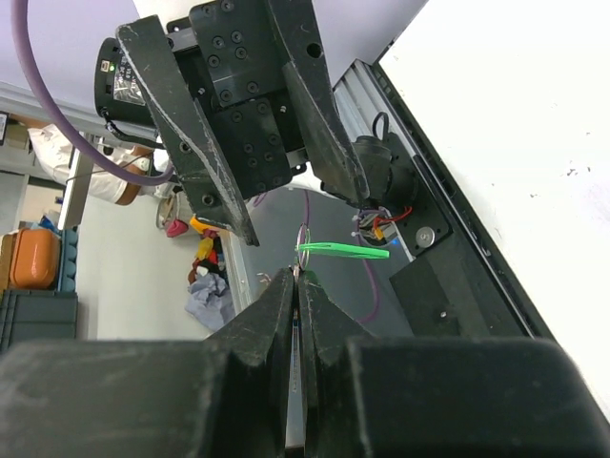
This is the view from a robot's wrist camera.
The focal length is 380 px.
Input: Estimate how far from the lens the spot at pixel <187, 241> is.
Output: Looks like 290.1 centimetres.
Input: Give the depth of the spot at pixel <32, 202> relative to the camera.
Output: About 273.6 centimetres.
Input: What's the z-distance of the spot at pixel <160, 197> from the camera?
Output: Somewhere near 289.3 centimetres.
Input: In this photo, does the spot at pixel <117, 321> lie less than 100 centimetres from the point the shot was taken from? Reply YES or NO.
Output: NO
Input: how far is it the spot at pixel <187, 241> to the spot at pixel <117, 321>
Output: Close to 83.3 centimetres.
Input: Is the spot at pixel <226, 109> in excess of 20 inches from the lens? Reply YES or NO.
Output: NO
